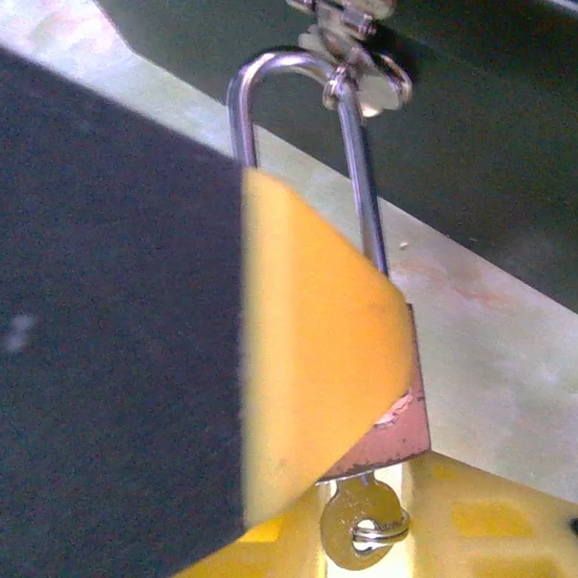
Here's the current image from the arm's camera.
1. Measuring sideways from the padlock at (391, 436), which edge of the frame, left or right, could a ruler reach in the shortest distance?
right
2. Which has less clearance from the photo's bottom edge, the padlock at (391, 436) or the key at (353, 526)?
the key
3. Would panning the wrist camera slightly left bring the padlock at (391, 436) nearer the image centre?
no
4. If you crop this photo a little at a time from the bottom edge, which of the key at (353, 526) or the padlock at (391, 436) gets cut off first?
the key
